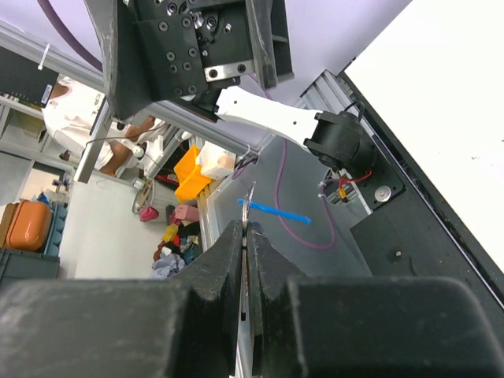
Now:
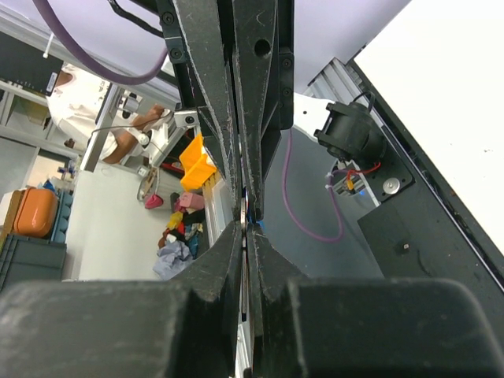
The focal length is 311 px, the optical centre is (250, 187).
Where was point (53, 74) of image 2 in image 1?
[49, 86]
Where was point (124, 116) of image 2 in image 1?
[119, 128]
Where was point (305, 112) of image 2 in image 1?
[294, 122]
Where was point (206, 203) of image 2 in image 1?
[201, 215]
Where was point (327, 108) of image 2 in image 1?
[315, 117]
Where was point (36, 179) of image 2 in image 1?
[30, 192]
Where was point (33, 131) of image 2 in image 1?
[28, 144]
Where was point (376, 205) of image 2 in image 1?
[368, 213]
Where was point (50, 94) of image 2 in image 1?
[44, 105]
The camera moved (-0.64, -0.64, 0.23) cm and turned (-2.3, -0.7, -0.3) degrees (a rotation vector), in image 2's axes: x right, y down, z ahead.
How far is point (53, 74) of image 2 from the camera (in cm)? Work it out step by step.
In image 1: (49, 86)
Lens distortion: small
With the camera's turn undone = (49, 86) rotated by (2.3, 0.7, 0.3) degrees = (52, 72)
Shift in y = 72 - 74 = -2 px, too small to triangulate
Depth by eye: about 73.8 cm
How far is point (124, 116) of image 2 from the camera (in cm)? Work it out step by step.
In image 1: (119, 128)
Lens distortion: small
With the camera's turn undone = (119, 128) rotated by (2.3, 0.7, 0.3) degrees = (123, 115)
Shift in x = 123 - 124 = -1 px, too small to triangulate
Depth by eye: about 91.6 cm
